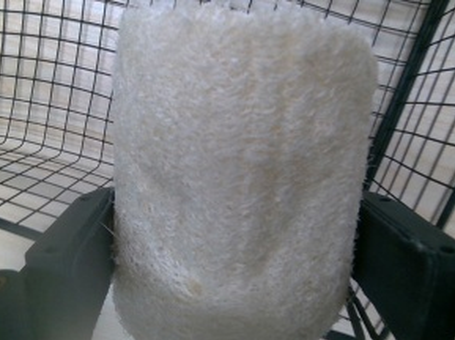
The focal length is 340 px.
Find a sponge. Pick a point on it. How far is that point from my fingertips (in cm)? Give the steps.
Where the fingertips would meet: at (226, 208), depth ≈ 11.2 cm
Sponge: at (244, 87), depth ≈ 5.9 cm
Forward = object depth − fingertip depth = 5.9 − 11.2 = -5.3 cm
Right of the fingertips ≈ -0.1 cm
Down from the fingertips ≈ -2.4 cm
Straight-line distance = √(forward² + right² + down²) = √((-5.3)² + (-0.1)² + (-2.4)²) = 5.8 cm
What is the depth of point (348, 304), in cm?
14.2
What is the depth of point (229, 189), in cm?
6.5
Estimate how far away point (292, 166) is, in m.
0.065
